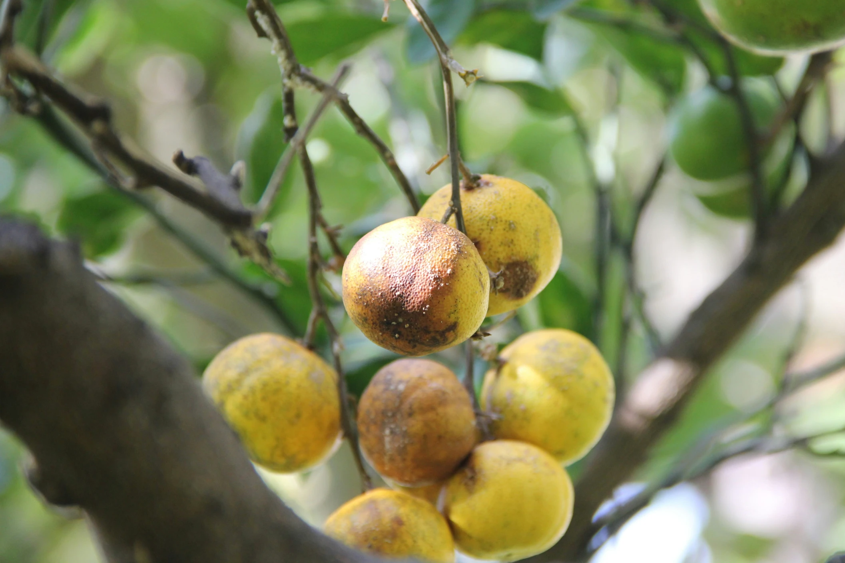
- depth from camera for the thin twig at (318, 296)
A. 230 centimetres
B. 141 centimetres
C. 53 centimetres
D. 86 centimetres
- C.
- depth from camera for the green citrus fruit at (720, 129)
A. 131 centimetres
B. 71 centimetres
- B.
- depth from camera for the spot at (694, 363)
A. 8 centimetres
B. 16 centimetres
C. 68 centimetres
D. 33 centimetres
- C.
